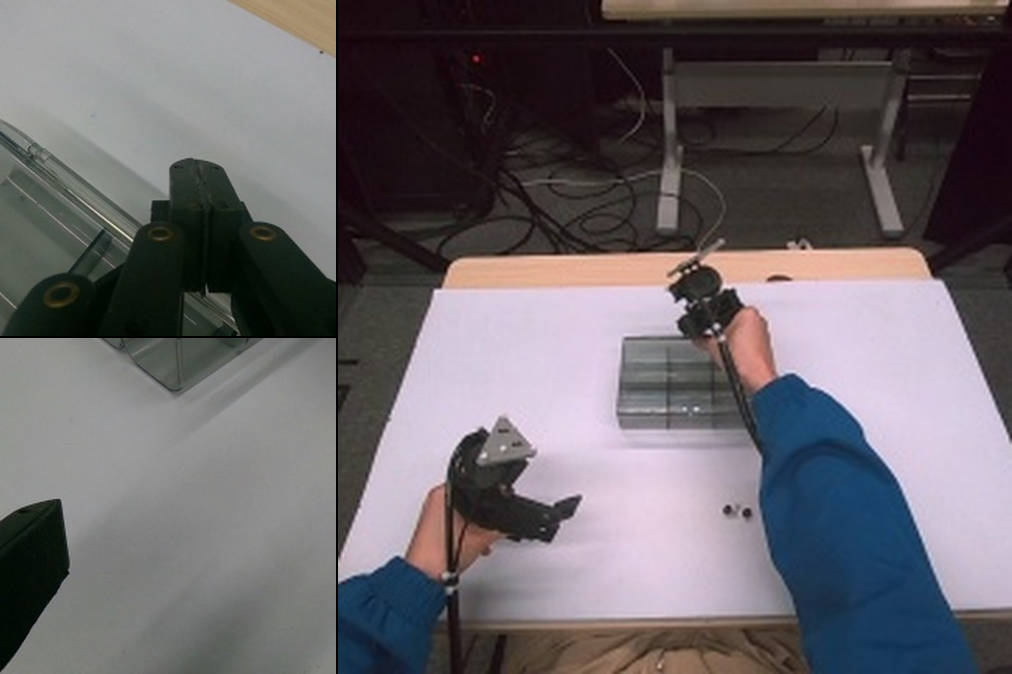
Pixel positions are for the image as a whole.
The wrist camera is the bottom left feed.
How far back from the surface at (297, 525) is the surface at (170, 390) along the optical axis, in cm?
5.1 centimetres
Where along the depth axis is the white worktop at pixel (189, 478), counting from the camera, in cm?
17.0 centimetres
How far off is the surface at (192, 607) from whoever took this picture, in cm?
13.9 centimetres
